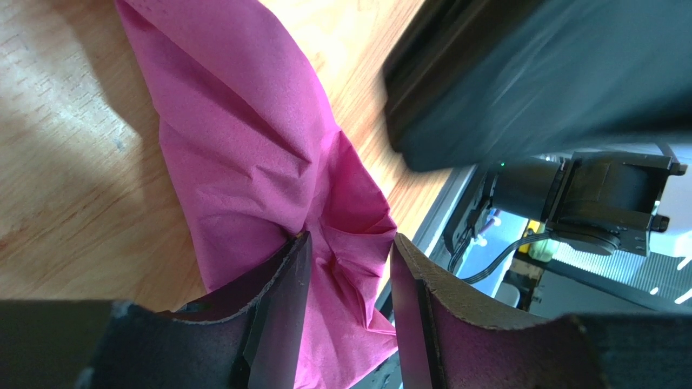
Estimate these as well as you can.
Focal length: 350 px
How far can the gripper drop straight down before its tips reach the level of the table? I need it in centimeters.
1.8 centimetres
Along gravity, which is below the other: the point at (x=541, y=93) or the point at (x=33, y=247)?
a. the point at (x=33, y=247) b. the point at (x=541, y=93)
a. the point at (x=33, y=247)
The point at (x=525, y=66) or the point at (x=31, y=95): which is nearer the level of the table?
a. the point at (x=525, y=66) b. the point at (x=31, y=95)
b. the point at (x=31, y=95)
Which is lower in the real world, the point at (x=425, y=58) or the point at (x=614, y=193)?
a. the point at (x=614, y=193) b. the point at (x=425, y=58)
b. the point at (x=425, y=58)
